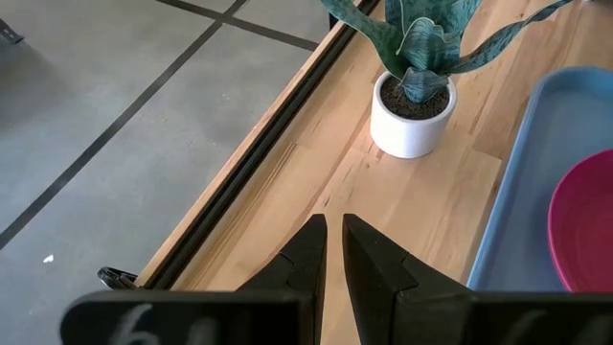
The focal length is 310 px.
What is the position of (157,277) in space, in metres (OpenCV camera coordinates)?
(-0.178, 0.120, 0.363)

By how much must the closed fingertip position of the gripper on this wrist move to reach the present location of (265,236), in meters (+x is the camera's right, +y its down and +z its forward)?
(-0.062, 0.055, 0.269)

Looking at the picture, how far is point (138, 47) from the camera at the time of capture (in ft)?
6.403

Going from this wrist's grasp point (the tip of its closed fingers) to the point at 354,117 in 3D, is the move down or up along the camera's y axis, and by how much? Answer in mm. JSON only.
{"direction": "up", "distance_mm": 103}

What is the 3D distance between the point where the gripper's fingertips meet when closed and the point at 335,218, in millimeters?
272

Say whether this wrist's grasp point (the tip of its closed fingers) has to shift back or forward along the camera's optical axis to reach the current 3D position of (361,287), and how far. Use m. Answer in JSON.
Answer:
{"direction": "back", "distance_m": 0.028}

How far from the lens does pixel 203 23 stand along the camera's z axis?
1.998m

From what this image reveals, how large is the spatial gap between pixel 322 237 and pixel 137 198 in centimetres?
155.9

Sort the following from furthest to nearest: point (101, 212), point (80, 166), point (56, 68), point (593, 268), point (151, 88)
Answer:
1. point (56, 68)
2. point (151, 88)
3. point (80, 166)
4. point (101, 212)
5. point (593, 268)

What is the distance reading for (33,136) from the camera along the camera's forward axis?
5.540ft

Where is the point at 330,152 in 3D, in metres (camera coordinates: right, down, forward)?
(0.030, -0.031, 0.425)

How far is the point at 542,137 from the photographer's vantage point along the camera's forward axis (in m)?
0.397

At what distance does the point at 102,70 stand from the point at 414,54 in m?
2.185

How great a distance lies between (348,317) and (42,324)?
146.0 centimetres

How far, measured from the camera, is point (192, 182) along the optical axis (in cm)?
143.4

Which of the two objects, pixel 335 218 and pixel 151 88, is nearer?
pixel 335 218

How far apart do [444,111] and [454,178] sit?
9.1 cm

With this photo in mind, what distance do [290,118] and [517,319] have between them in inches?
17.07

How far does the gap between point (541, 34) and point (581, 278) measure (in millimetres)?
380

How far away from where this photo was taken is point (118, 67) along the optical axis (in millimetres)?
1881

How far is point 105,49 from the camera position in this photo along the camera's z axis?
1.982 m

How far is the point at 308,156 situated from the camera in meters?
0.425

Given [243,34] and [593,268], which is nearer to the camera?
[593,268]

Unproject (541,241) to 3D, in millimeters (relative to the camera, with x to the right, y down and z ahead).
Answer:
(257, 72, 338)

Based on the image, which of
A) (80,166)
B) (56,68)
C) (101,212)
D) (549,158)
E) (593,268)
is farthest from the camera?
(56,68)

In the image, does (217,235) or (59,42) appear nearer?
(217,235)

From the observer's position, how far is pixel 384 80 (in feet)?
1.243
